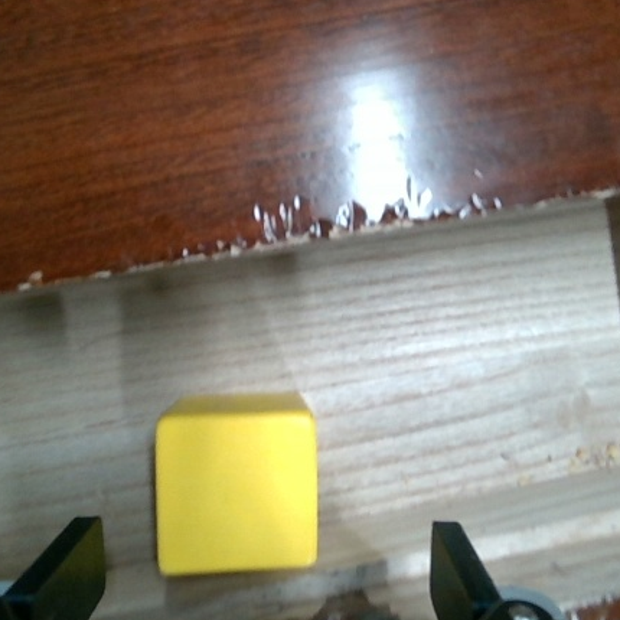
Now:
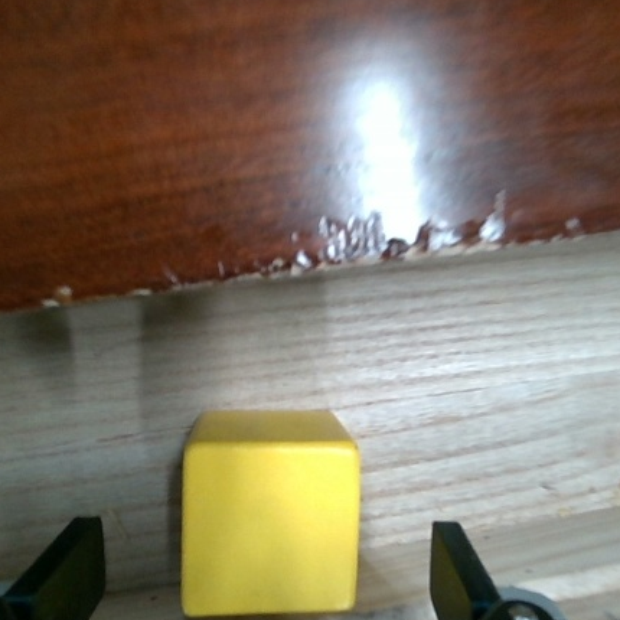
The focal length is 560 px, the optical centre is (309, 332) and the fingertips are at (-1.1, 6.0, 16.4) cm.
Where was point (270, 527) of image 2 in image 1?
[235, 492]
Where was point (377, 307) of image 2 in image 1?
[337, 295]
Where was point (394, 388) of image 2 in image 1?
[357, 369]
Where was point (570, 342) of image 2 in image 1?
[520, 321]
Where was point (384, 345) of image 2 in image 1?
[345, 330]
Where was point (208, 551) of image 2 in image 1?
[180, 514]
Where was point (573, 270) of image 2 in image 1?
[519, 253]
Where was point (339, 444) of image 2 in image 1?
[296, 414]
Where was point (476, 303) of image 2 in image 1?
[430, 288]
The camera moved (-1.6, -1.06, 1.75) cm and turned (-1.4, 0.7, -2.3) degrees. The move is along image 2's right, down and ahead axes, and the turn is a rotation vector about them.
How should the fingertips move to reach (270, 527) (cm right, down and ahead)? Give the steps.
Match in image 1: (235, 492)
Lens distortion: small
Without the rotation = (235, 492) rotated by (1.4, -0.7, 2.3) degrees = (222, 474)
Disparity in y = 474 − 527 = -53 px
Pixels from centre = 474 − 332 = 142 px
Depth = (focal length × move down − pixels from centre × move ahead) / disparity = (560 × (-1.06) − 142 × 1.75) / (-53) = (-593.6 − 248.5) / (-53) = -842.1 / (-53) = 15.9 cm
Right of the camera = (x − centre x) × depth / focal length = (270 − 309) × 15.9 / 560 = -1.1 cm
Down from the camera = (y − centre y) × depth / focal length = (527 − 332) × 15.9 / 560 = 5.5 cm
From the fingertips = (right, down, depth) − fingertips = (-1.1, 5.5, 15.9) − (-1.1, 6.0, 16.4) = (0.0, -0.5, -0.5) cm
Between the fingers? yes
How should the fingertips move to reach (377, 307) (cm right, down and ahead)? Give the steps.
Match in image 1: (337, 295)
Lens distortion: small
Without the rotation = (337, 295) rotated by (1.4, -0.7, 2.3) degrees = (332, 282)
Disparity in x = 332 − 377 = -45 px
Pixels from centre = 332 − 309 = 23 px
Depth = (focal length × move right − pixels from centre × move ahead) / disparity = (560 × (-1.6) − 23 × 1.75) / (-45) = (-896 − 40.25) / (-45) = -936.25 / (-45) = 20.8 cm
Right of the camera = (x − centre x) × depth / focal length = (377 − 309) × 20.8 / 560 = 2.5 cm
Down from the camera = (y − centre y) × depth / focal length = (307 − 332) × 20.8 / 560 = -0.9 cm
From the fingertips = (right, down, depth) − fingertips = (2.5, -0.9, 20.8) − (-1.1, 6.0, 16.4) = (3.6, -6.9, 4.4) cm
Between the fingers? no
